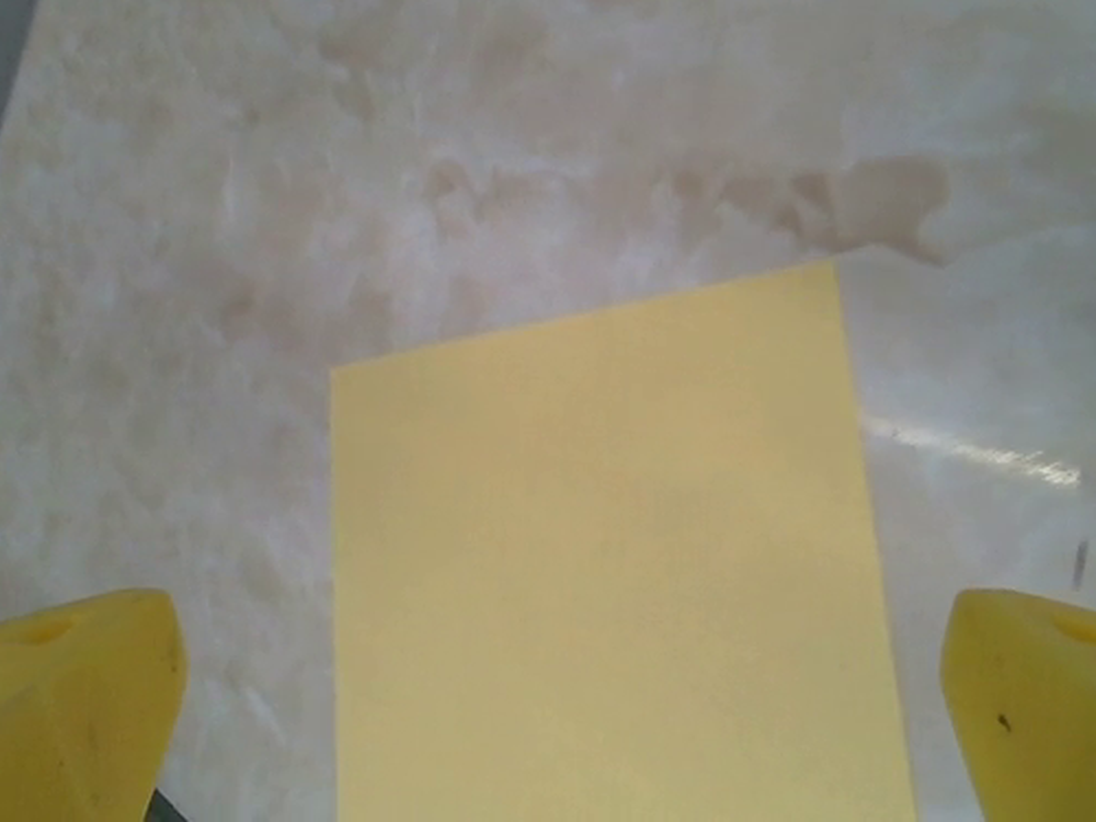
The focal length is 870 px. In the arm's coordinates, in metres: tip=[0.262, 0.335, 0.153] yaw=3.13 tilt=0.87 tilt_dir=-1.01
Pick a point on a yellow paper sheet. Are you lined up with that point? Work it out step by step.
Yellow paper sheet: at (610, 608)
Going straight down, the gripper lands at: (870, 568)
Gap right in the image ≈ -0.072 m
Gap up in the image ≈ -0.013 m
Image right, in the arm's axes = (cos(yaw), sin(yaw)) = (cos(3.13), sin(3.13)) = (-1.000, 0.012)
Image up, in the arm's axes = (-sin(yaw), cos(yaw)) = (-0.012, -1.000)
Move = gap right · image right + gap up · image up = -0.072 · (-1.000, 0.012) + (-0.013) · (-0.012, -1.000) = (0.072, 0.012) m
Target = tip + move = (0.262, 0.335) + (0.072, 0.012) = (0.334, 0.347) m
Length of the move = √(0.072² + 0.012²) = 0.073 m
Lined up (within 0.02 m)? 0.073 ≥ 0.02, so no
